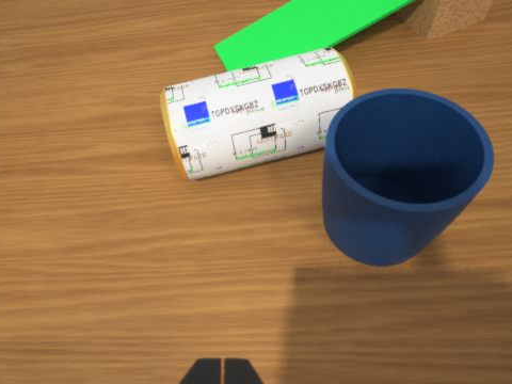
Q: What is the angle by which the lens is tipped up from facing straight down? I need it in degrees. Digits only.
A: 32
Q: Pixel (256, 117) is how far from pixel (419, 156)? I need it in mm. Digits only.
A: 101
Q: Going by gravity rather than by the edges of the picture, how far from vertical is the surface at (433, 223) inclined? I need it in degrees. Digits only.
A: 2
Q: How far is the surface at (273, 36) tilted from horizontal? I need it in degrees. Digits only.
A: 14
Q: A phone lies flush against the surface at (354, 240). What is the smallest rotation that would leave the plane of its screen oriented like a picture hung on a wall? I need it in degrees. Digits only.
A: 5
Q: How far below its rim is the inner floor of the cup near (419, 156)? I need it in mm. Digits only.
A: 73
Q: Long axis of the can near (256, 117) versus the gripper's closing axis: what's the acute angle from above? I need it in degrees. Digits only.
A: 13
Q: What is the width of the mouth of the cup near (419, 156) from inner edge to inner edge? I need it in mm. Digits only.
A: 68
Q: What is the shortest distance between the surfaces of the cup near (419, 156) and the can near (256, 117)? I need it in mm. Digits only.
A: 14
